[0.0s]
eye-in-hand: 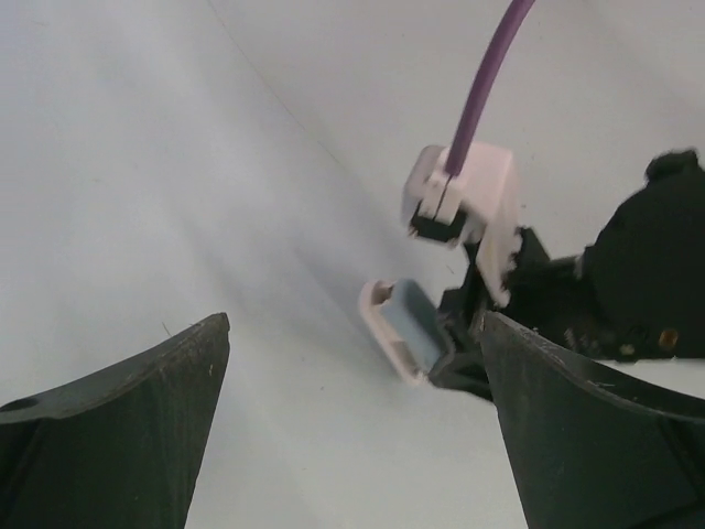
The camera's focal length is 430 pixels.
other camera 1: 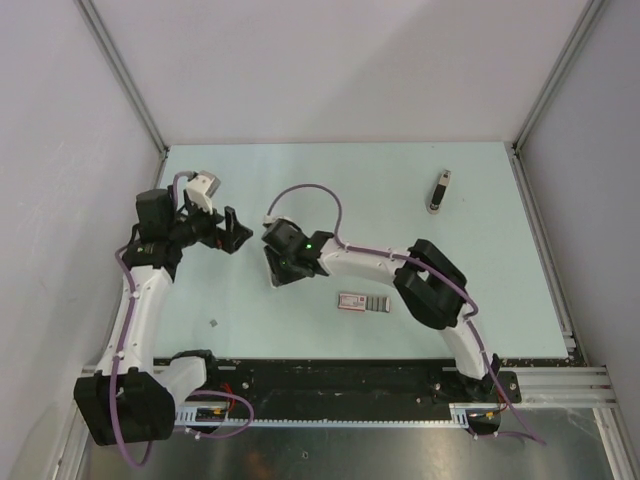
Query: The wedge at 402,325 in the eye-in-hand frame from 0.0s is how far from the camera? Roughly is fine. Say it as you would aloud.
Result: Two hundred seventy-eight millimetres
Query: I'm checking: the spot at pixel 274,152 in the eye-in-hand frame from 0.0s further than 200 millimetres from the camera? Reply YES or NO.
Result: YES
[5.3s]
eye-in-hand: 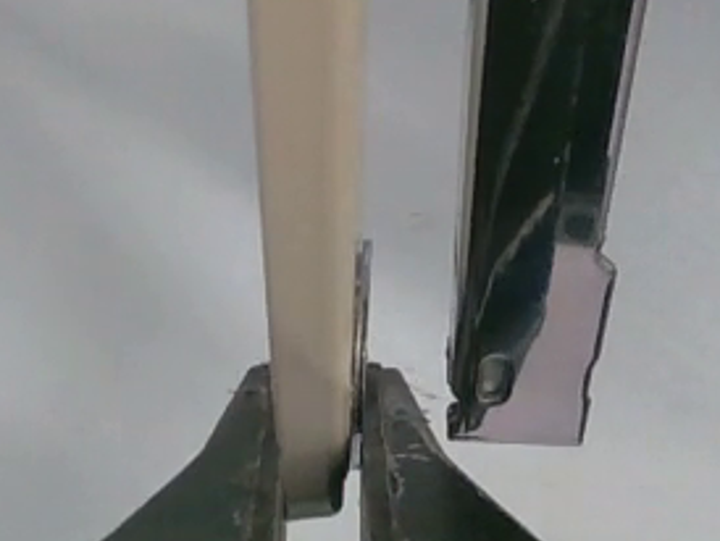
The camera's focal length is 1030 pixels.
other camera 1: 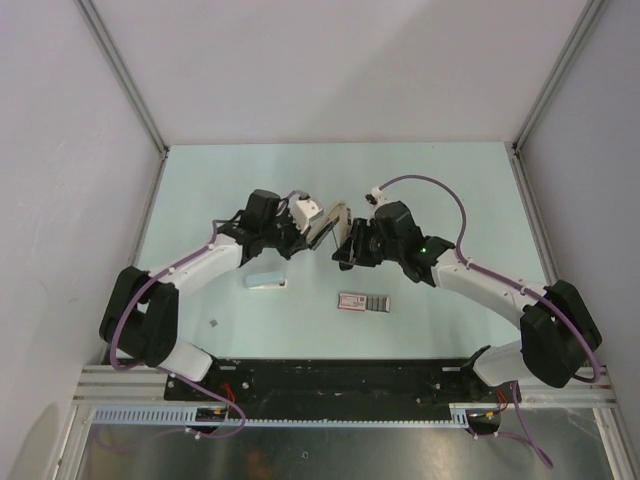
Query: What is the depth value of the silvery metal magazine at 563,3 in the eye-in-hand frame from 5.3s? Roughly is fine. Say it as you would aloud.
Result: One hundred four millimetres
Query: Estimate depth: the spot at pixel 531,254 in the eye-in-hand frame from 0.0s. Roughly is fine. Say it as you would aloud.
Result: Two hundred thirty-two millimetres
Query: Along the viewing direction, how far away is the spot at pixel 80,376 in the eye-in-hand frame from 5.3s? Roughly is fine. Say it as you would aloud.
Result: Two hundred thirty-six millimetres
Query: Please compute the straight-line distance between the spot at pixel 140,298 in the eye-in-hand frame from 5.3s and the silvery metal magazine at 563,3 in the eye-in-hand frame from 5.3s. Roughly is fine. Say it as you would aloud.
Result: One hundred fifty-four millimetres
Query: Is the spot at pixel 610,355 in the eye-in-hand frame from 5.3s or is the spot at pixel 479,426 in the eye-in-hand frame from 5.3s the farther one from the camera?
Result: The spot at pixel 610,355 in the eye-in-hand frame from 5.3s
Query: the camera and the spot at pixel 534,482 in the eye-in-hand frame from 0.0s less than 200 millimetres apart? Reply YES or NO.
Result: YES
